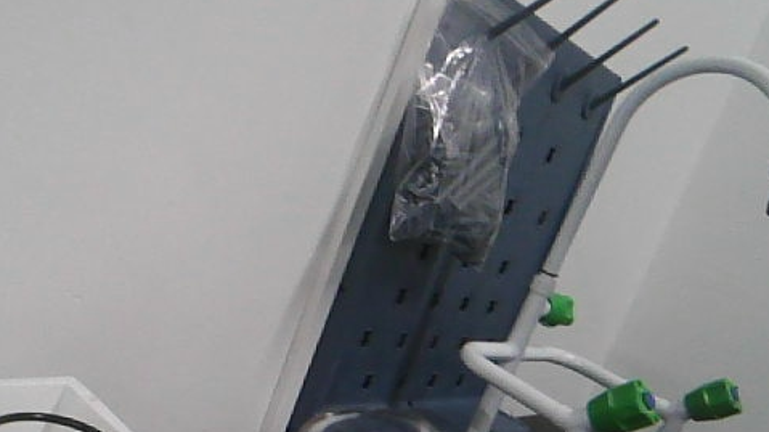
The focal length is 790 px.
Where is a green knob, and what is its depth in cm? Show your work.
Pixel: (626, 408)
Endpoints: (590, 417), (653, 399)
Span in pixels = sqrt((653 - 590)^2 + (417 - 399)^2) = 66 px
Physical span: about 5.5 cm
Depth = focal length * physical span / span in pixels = 790 * 5.5 / 66 = 65.8 cm
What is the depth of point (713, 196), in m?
1.400
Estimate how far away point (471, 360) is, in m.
0.789
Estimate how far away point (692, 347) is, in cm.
141.0
